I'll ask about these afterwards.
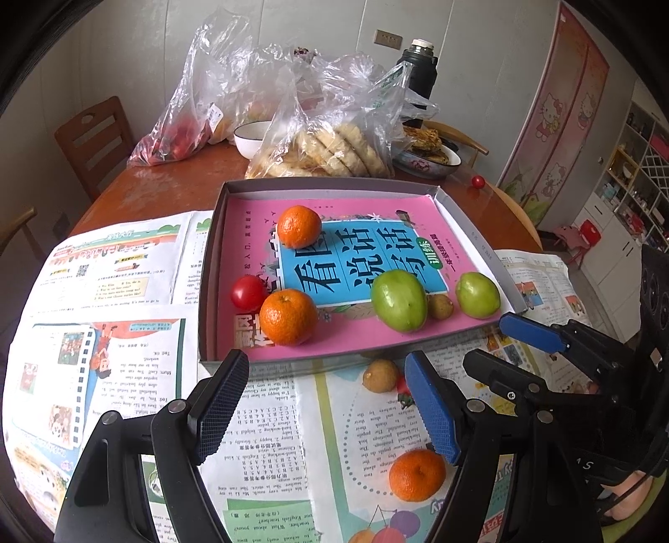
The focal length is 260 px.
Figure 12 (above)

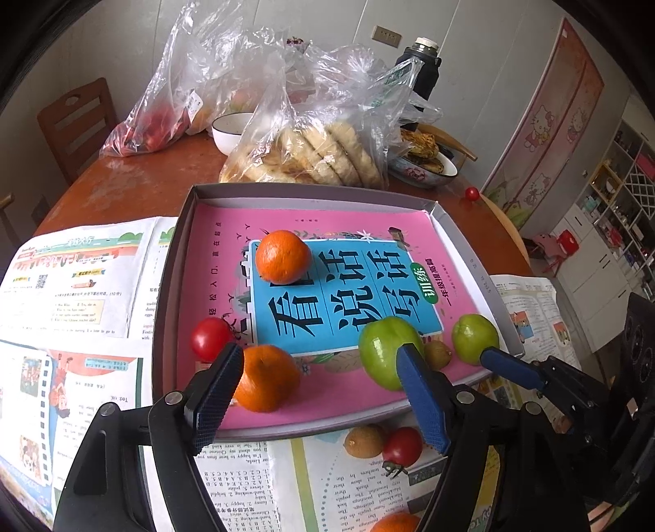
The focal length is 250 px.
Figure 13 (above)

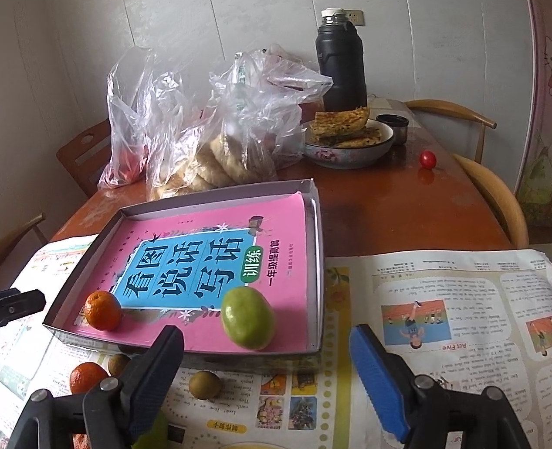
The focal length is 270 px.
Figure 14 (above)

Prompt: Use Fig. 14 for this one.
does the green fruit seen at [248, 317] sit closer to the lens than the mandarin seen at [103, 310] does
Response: Yep

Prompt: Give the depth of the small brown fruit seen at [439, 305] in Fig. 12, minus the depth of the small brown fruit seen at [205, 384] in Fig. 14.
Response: 5.0 cm

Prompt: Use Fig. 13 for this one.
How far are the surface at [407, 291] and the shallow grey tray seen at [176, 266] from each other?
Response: 20.7 cm

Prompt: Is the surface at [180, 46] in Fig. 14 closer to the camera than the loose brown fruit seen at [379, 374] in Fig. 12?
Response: Nope

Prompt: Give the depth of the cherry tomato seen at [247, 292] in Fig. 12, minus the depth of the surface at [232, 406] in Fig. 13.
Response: 5.0 cm

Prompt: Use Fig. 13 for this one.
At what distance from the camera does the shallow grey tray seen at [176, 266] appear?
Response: 17.6 cm

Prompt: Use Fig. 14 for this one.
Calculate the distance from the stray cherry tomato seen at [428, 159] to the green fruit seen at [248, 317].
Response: 39.4 cm

